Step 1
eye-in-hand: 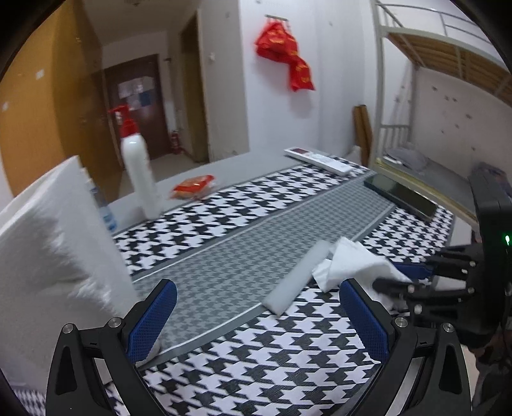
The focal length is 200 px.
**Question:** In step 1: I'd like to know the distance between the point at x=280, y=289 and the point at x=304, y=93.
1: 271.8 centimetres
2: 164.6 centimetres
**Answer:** 2

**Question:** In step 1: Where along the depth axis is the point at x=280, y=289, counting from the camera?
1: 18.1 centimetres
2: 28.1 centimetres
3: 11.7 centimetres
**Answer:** 1

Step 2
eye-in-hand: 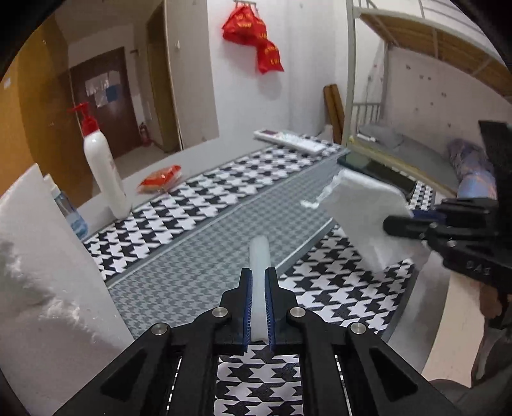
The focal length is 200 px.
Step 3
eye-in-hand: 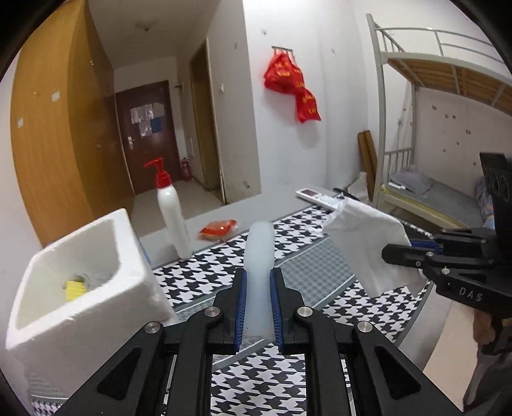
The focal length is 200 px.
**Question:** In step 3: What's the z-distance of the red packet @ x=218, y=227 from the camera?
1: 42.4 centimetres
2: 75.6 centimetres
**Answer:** 1

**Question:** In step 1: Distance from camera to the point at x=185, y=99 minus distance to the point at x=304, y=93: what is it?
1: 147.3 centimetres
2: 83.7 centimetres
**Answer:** 2

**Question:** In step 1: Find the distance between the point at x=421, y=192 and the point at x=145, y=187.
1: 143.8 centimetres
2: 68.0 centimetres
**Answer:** 1

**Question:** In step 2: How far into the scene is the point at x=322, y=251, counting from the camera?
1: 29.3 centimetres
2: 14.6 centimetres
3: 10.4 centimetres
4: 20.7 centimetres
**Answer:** 4

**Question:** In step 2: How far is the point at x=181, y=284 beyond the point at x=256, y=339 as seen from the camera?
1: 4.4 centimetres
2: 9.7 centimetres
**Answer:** 1

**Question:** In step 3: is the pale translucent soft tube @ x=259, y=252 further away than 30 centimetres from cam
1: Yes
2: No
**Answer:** 2

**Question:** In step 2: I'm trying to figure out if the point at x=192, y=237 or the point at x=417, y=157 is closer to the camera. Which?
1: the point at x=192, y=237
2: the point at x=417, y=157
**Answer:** 1

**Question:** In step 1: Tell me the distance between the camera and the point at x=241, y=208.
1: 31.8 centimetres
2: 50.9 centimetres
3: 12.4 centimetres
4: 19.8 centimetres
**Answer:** 1

